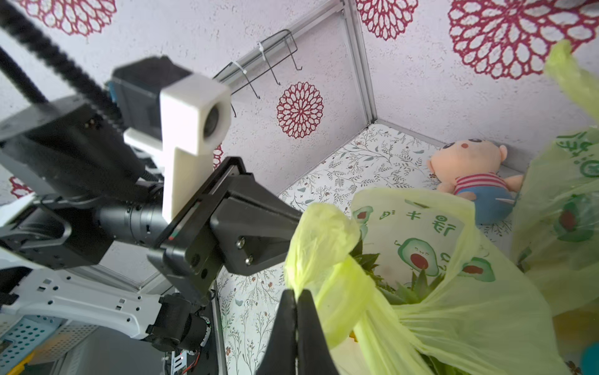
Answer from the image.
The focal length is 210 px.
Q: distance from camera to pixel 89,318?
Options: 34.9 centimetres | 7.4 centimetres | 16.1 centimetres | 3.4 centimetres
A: 34.9 centimetres
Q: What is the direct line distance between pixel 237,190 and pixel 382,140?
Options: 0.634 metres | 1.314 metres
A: 0.634 metres
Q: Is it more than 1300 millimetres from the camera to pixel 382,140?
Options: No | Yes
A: No
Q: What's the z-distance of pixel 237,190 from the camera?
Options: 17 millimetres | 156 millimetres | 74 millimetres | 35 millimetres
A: 156 millimetres
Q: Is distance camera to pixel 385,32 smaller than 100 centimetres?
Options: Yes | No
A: Yes
